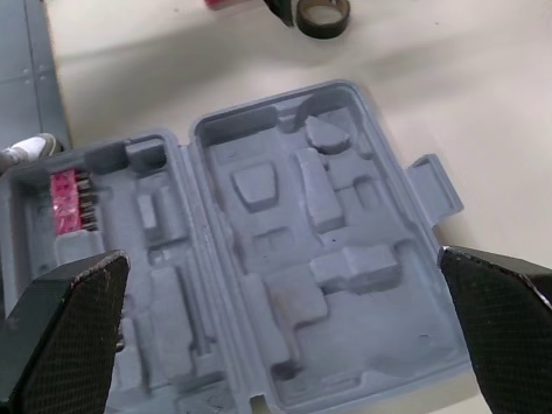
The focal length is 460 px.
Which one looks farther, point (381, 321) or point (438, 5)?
point (438, 5)

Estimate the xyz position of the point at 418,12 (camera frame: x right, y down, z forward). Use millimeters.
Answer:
(113, -155, 379)

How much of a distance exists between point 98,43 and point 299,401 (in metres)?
0.307

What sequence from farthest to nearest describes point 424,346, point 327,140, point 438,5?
point 438,5 > point 327,140 > point 424,346

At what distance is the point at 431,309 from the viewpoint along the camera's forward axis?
26.3cm

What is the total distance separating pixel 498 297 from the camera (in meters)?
0.081

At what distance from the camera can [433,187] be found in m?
0.277

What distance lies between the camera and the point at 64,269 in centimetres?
8.0

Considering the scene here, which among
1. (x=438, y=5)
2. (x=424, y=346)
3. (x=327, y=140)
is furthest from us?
(x=438, y=5)

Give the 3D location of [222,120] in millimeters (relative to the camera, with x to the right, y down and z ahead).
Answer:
(-36, -57, 308)

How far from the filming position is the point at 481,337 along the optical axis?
0.087 meters

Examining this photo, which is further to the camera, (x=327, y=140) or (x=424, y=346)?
(x=327, y=140)

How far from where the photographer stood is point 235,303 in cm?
25.2

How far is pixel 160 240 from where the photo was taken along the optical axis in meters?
0.278

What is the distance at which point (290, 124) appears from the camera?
314 mm

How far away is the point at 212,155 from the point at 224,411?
0.160 meters

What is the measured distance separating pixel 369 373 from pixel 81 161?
21.9 centimetres

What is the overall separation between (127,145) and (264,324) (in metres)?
0.147

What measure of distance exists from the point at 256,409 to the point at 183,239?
0.349 feet

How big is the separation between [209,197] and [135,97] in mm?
115

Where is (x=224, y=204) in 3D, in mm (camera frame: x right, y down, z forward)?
(-33, -1, 291)

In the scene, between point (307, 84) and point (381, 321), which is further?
point (307, 84)

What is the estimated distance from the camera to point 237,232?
11.10 inches
